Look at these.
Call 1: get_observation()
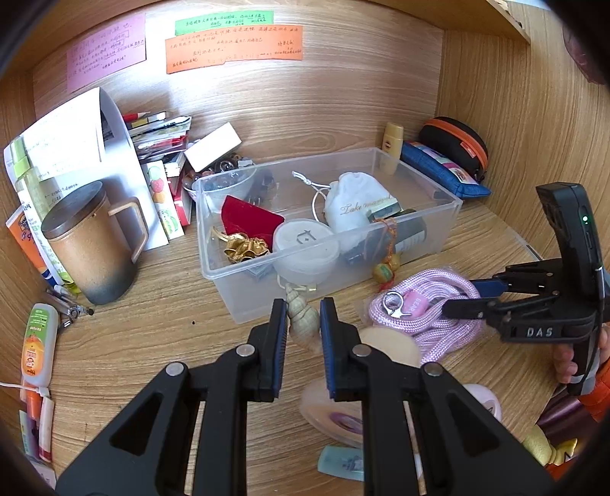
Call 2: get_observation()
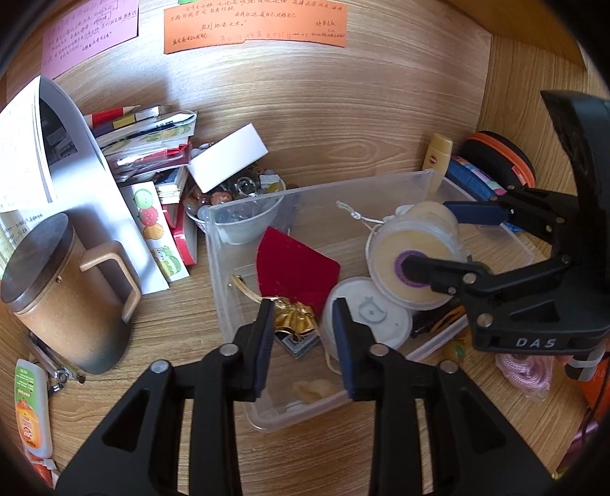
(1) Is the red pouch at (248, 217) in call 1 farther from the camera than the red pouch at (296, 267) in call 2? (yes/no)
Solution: yes
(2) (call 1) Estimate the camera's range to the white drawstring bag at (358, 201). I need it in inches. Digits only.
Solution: 10.3
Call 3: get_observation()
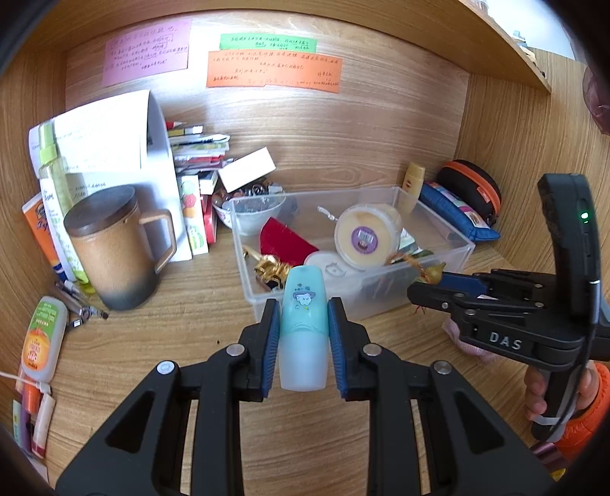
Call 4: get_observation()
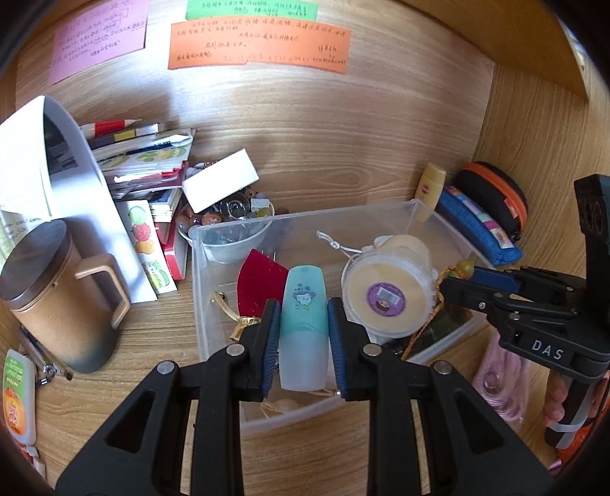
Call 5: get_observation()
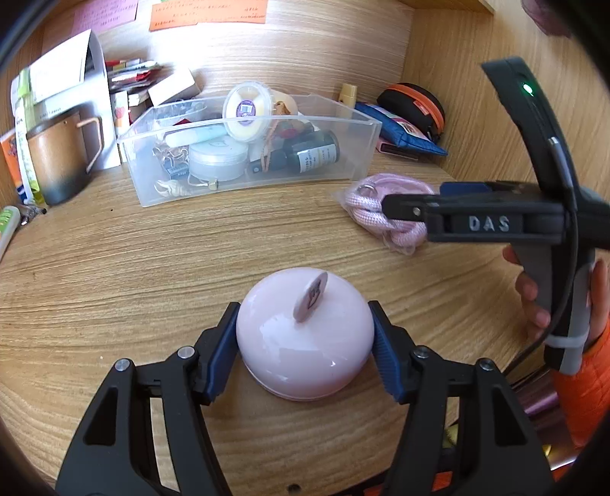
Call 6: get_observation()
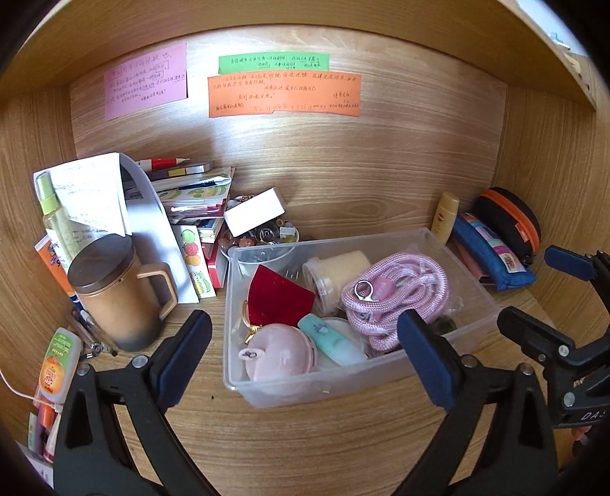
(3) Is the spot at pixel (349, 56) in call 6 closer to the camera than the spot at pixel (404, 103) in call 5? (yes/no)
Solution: yes
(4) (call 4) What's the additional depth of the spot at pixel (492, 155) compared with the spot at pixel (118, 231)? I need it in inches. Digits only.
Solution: 6.9
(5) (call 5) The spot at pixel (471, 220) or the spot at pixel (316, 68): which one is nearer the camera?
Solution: spot at pixel (471, 220)
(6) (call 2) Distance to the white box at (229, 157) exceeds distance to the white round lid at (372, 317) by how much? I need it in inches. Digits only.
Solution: 1.6
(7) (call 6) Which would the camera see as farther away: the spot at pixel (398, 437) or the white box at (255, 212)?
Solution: white box at (255, 212)
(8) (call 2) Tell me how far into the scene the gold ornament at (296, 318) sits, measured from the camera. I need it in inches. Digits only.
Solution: 6.1
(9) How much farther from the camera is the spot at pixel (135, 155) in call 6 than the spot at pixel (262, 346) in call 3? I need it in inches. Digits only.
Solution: 7.4
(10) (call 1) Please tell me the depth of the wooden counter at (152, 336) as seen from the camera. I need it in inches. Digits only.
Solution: 6.9
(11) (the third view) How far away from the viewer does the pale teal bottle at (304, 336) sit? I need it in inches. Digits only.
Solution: 4.1
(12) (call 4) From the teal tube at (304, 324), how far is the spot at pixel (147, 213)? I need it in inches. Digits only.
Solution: 6.0
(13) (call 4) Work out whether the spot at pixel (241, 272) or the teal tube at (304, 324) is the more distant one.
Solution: spot at pixel (241, 272)
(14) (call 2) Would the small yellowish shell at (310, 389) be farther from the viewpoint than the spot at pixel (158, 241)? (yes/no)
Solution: no
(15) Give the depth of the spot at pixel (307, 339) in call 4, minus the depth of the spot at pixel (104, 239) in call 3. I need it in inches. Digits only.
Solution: -1.9
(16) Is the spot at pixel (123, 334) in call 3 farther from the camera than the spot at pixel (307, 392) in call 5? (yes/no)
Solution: yes
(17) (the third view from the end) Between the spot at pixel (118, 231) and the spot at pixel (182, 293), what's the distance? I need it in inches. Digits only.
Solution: 3.9
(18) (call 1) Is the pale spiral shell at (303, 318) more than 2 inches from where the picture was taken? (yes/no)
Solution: yes
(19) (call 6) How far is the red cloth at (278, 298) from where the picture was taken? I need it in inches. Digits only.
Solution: 9.7
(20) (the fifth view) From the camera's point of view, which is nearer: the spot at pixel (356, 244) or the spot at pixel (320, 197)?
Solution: spot at pixel (356, 244)
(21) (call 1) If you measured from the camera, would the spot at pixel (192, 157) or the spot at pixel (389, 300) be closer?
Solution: spot at pixel (389, 300)
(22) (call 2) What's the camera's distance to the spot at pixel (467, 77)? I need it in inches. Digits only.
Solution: 10.1
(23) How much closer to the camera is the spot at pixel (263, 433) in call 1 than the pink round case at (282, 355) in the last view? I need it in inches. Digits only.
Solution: 1.7
